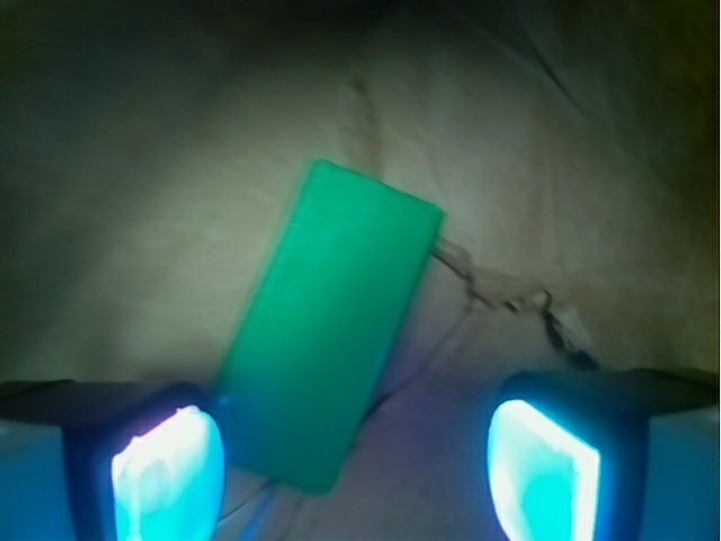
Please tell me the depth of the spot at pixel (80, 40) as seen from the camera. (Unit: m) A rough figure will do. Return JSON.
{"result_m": 0.09}
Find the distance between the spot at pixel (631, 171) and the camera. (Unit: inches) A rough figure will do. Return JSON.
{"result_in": 4}
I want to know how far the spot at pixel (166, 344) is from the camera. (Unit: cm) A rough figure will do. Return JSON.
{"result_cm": 8}
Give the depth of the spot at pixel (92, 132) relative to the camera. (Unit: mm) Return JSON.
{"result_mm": 84}
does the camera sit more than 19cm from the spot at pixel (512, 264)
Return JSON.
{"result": false}
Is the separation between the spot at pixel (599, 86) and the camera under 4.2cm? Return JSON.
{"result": false}
